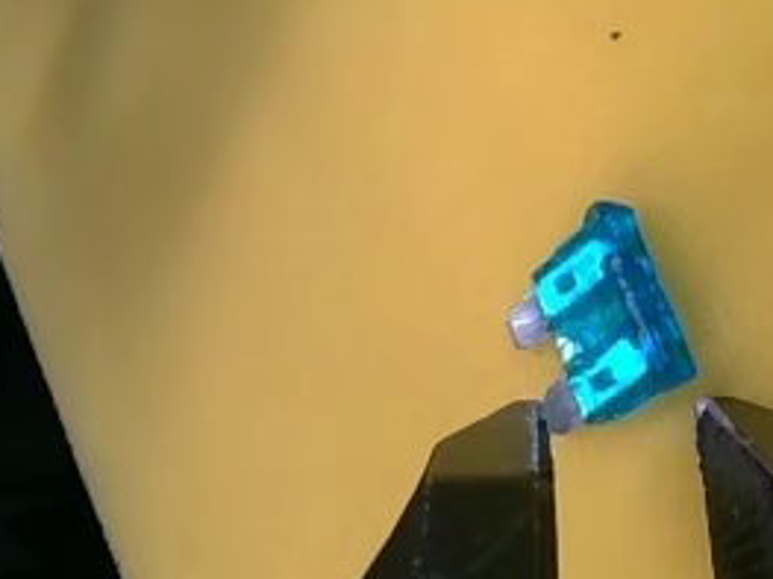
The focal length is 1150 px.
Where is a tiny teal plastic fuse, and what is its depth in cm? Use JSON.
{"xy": [609, 318], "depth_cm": 11.3}
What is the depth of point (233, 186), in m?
0.181
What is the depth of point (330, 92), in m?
0.160
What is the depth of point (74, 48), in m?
0.230
